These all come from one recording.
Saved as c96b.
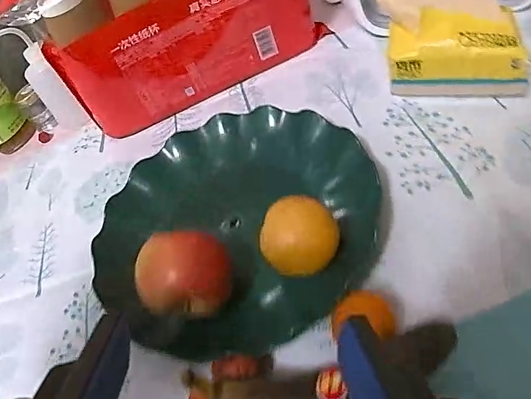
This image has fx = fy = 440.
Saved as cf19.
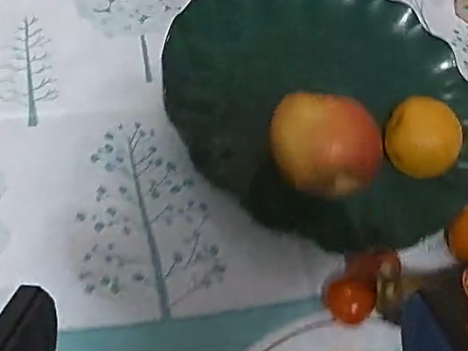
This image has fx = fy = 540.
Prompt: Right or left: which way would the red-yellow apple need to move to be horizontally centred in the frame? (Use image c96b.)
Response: right

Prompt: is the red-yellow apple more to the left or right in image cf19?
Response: right

